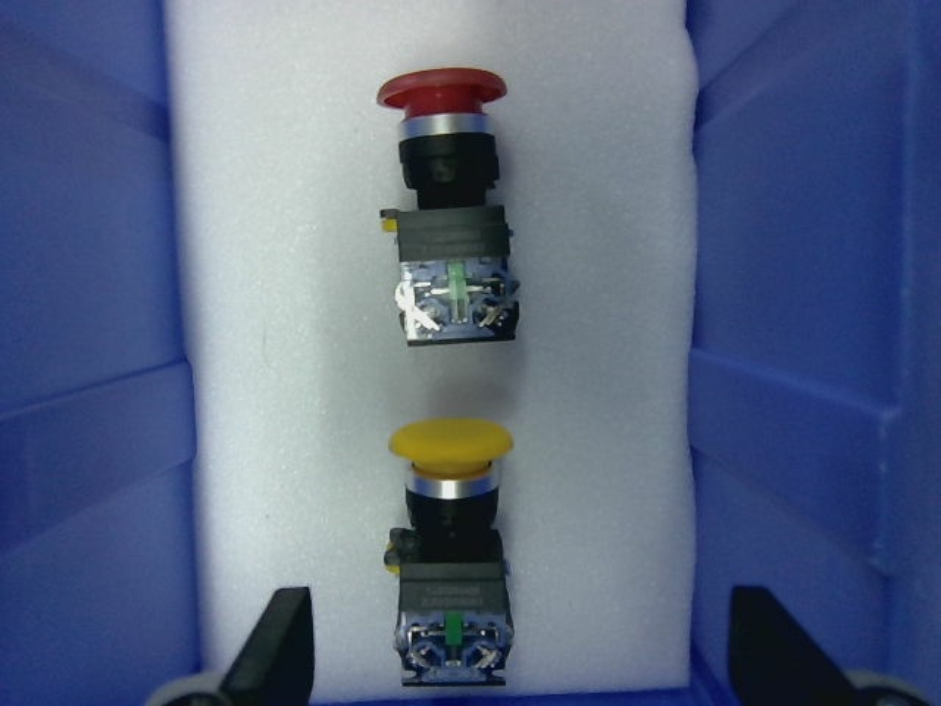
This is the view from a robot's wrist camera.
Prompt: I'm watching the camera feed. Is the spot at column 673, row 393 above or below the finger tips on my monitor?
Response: Above.

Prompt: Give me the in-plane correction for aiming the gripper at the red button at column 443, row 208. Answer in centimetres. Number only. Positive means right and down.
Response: (-2.2, -9.6)

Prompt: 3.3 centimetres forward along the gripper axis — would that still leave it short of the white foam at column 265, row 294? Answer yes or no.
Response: Yes.

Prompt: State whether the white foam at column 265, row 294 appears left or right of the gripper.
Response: left

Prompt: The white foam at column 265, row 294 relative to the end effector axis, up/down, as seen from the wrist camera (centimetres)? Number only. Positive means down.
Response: -7.0

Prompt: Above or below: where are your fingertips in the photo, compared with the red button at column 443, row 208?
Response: Below.

